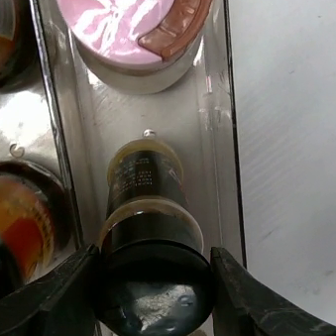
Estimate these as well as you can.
The lateral shift required before the jaws line up with the pink bottle located at <133, 14> is 5 millimeters to the left.
In camera coordinates, the dark black-capped bottle located at <153, 296> has a depth of 118 millimeters.
